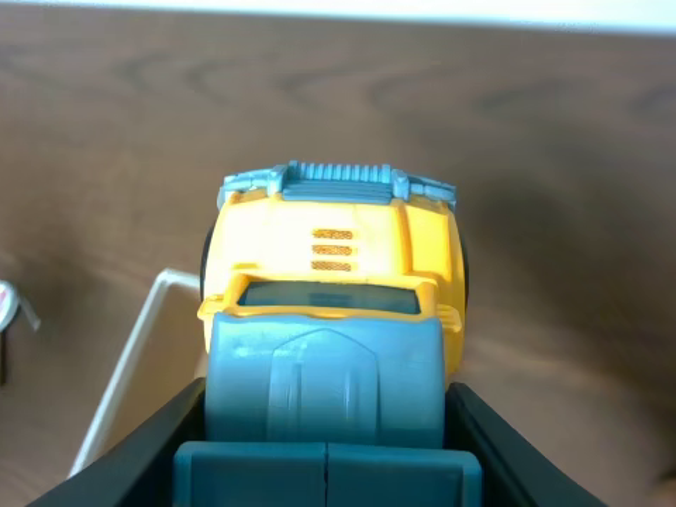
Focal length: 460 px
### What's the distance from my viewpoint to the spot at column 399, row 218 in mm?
approximately 92 millimetres

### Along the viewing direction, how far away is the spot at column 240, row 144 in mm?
approximately 457 millimetres

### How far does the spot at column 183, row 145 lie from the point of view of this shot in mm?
approximately 465 millimetres

